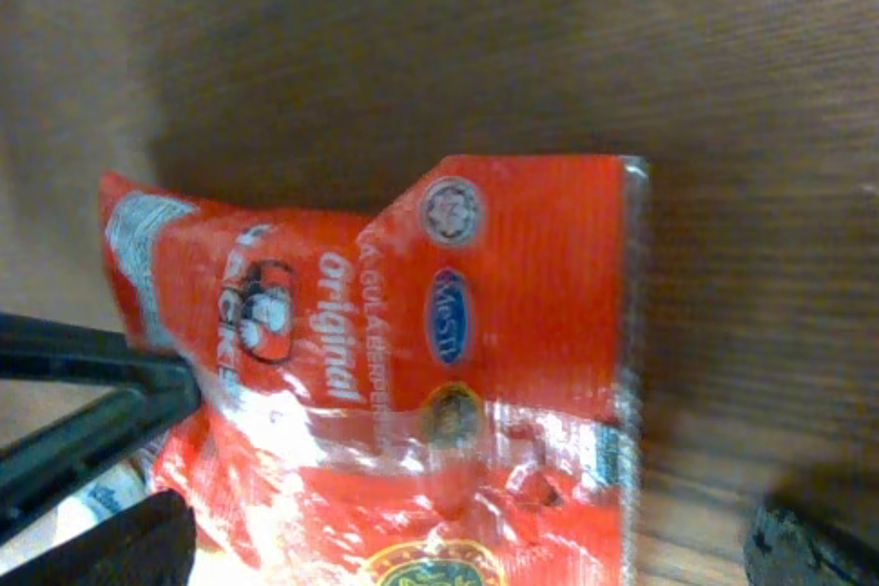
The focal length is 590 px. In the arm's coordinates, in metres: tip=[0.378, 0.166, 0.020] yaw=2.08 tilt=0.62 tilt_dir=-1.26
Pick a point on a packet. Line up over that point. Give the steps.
Packet: pixel (399, 458)
Going straight down, the gripper lands at: (493, 501)
Error right in the picture ≈ -0.015 m
Error up in the picture ≈ 0.006 m
Picture right, in the arm's axes = (cos(yaw), sin(yaw)) = (cos(2.08), sin(2.08)) = (-0.487, 0.873)
Picture up, in the arm's axes = (-sin(yaw), cos(yaw)) = (-0.873, -0.487)
Move = error right * picture right + error up * picture up = -0.015 * (-0.487, 0.873) + 0.006 * (-0.873, -0.487) = (0.002, -0.016) m
Target = tip + move = (0.378, 0.166) + (0.002, -0.016) = (0.380, 0.150) m
Length of the move = sqrt(0.002^2 + (-0.016)^2) = 0.016 m
Lined up before the move (within 0.02 m)? 0.016 < 0.02, so yes
